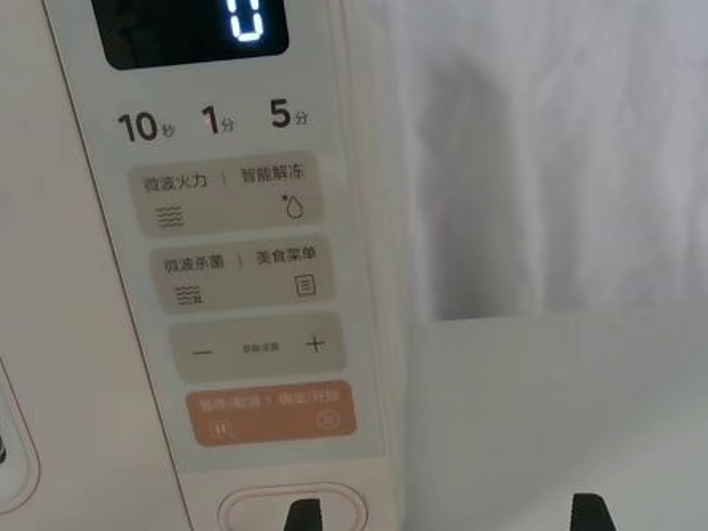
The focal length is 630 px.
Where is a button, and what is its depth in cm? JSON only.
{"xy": [243, 192], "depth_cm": 19.2}
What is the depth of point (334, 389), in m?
0.22
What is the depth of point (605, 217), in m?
0.54
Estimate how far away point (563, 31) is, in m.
0.48
